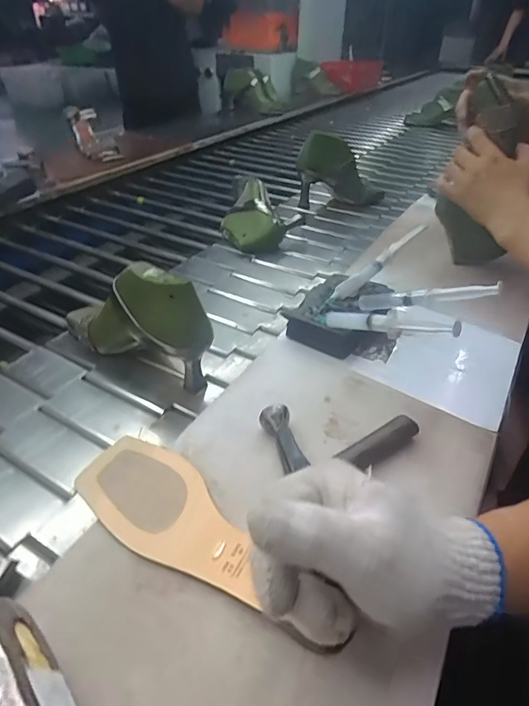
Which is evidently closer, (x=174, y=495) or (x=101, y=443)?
(x=174, y=495)

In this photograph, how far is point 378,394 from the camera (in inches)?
18.87

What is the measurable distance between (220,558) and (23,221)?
896 mm

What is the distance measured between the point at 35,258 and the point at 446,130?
155.5 centimetres

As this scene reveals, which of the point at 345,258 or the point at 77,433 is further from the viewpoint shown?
the point at 345,258

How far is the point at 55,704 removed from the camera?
0.233m

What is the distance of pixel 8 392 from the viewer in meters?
0.554

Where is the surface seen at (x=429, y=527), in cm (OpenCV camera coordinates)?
(9.0, 9.5, 25.7)

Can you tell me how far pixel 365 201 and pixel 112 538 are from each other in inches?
36.88

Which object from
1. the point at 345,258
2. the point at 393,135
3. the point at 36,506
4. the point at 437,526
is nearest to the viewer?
the point at 437,526

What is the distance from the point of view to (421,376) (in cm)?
53.3

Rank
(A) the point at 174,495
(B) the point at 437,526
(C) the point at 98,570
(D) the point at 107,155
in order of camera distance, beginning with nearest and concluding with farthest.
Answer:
(B) the point at 437,526 → (C) the point at 98,570 → (A) the point at 174,495 → (D) the point at 107,155

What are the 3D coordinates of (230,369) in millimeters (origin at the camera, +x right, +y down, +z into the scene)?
(-43, 21, 590)

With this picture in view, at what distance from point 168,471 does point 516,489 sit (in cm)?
66.5

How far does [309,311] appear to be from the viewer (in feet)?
1.778

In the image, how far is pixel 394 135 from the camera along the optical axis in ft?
5.884

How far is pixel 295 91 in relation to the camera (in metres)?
2.394

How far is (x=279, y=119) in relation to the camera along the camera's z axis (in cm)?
184.2

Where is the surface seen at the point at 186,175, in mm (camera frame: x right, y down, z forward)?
(-209, -476, 1263)

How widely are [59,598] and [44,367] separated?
349 millimetres

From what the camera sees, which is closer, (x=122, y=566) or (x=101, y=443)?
(x=122, y=566)

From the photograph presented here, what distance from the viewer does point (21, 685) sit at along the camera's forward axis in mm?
225

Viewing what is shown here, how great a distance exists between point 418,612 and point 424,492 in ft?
0.542
